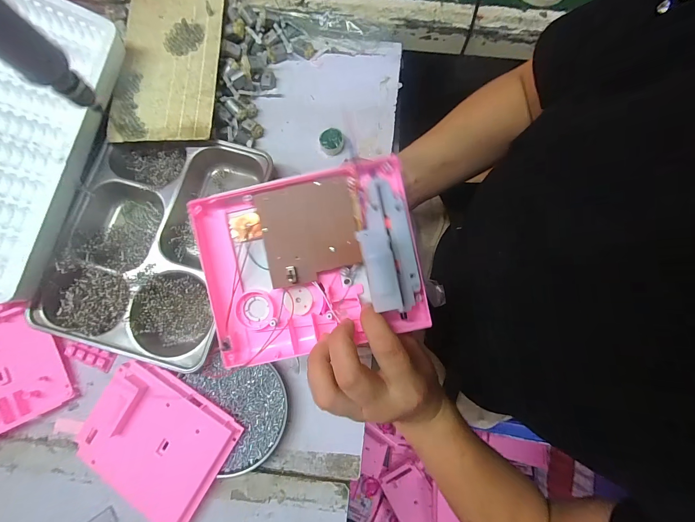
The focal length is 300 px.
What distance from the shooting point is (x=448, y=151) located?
0.33 metres

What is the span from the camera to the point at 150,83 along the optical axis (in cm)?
39.8

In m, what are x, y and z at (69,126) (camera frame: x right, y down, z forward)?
(-0.324, -0.156, 0.349)

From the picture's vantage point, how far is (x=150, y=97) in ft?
1.28

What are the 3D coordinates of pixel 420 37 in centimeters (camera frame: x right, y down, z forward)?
(11.3, -34.8, 46.8)

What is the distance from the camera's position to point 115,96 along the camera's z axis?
386mm

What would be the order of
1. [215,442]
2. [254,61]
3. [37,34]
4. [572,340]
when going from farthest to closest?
[254,61], [572,340], [215,442], [37,34]

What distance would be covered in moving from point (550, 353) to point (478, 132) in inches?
11.00

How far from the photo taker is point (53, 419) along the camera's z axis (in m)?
0.36

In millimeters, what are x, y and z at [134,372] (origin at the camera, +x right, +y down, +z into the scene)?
(-238, 124, 334)

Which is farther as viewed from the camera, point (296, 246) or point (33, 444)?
point (33, 444)

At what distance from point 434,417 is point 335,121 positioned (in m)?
0.39

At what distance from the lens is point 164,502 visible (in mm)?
316

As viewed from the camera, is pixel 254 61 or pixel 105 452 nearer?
pixel 105 452

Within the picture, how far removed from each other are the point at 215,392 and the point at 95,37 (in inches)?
17.89

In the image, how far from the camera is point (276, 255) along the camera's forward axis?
0.23m

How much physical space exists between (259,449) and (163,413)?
112 millimetres

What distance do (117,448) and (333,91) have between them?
524mm

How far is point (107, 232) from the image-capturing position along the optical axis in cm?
39.2

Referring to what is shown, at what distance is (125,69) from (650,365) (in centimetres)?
72.6

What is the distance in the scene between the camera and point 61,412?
0.36 metres

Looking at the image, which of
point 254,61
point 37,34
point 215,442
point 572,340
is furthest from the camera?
point 254,61

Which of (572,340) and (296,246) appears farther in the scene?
(572,340)
